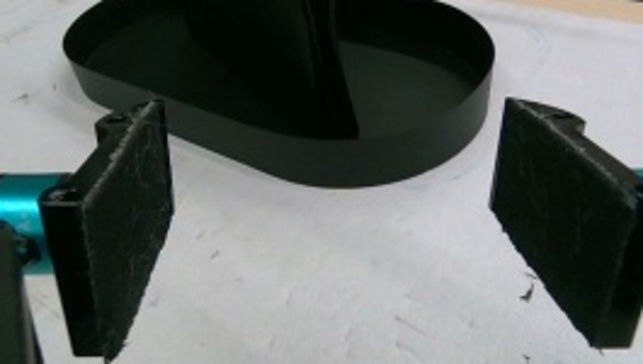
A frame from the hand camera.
What's the depth of the point at x=493, y=328 in this frame, in cm?
Answer: 19.5 cm.
What's nearer the camera in this picture, the point at x=61, y=32 or the point at x=406, y=222?
Answer: The point at x=406, y=222.
Work out how far the point at x=479, y=336 is from the camera's viewpoint. In cm, please.
Answer: 19.4 cm.
For this image, is the camera closer to the point at x=120, y=54 or not, when compared with the point at x=171, y=270? (yes/no)
Answer: No.
From the camera, how far is the point at x=280, y=345, in cm?
Answer: 19.8 cm.
